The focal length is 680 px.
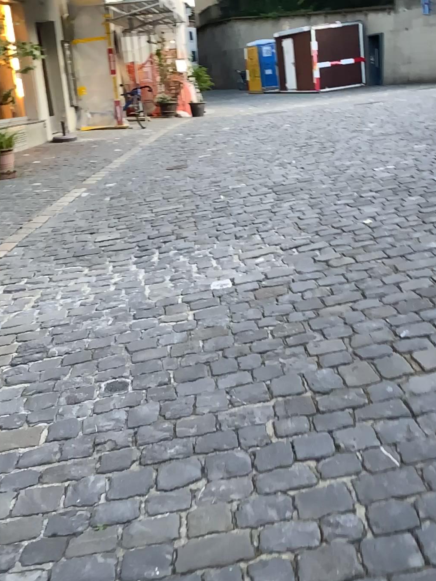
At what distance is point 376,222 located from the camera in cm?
445

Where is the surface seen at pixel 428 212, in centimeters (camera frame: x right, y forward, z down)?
(139, 445, -51)

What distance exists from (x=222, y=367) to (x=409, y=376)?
29.8 inches

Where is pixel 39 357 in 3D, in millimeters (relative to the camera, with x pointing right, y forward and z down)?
(-834, 3240, 310)

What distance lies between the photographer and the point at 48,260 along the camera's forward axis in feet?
15.9

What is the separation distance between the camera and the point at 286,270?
3.86m

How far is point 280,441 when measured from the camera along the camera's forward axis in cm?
229

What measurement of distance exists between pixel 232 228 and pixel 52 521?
311cm

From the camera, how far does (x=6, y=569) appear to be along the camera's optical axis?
1.92m

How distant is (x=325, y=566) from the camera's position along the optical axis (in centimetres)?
173

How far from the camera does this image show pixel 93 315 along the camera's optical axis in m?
3.65

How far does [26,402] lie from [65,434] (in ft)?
1.20

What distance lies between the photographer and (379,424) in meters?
2.27

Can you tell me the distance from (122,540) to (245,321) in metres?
1.45

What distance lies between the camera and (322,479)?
206 cm

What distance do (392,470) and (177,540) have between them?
0.66m

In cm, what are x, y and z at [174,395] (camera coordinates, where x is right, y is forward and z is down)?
(-17, 268, 41)
